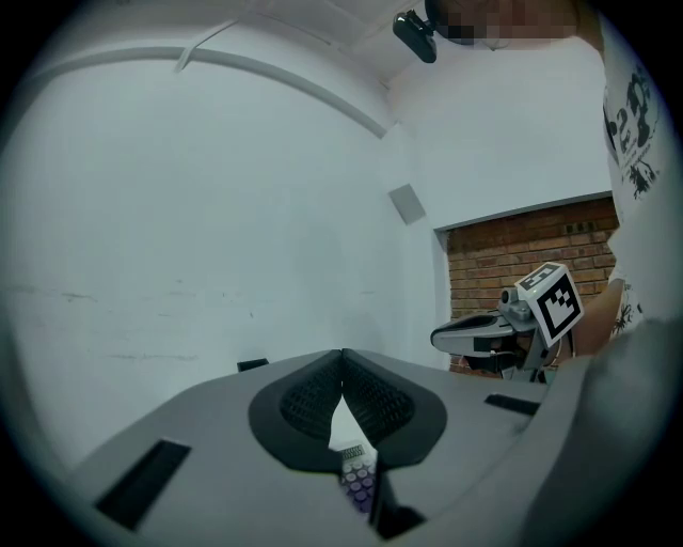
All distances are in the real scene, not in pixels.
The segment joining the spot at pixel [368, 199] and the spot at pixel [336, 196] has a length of 21 cm.
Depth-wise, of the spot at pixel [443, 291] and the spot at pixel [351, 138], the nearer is the spot at pixel [351, 138].
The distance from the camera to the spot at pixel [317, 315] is 58 cm.
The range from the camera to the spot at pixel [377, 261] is 80 cm.
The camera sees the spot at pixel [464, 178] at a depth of 74 cm.
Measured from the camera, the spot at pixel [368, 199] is 80 cm away.
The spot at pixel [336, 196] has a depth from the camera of 68 cm.
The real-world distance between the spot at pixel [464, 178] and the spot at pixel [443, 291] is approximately 70 cm.
